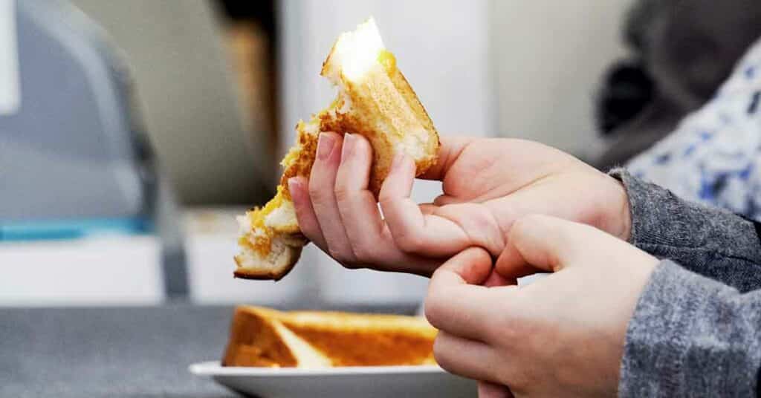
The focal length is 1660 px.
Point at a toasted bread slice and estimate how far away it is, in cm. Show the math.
Location: (348, 112)
Edges: (246, 276), (394, 59)
Size in the image = sqrt((394 - 246)^2 + (276 - 59)^2) = 263 px
Real size: about 10.5 cm
Distance = focal length * real size / size in the image = 1660 * 10.5 / 263 = 66.3 cm
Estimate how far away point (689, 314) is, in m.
0.56
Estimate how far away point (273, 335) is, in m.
0.73
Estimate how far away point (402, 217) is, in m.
0.63
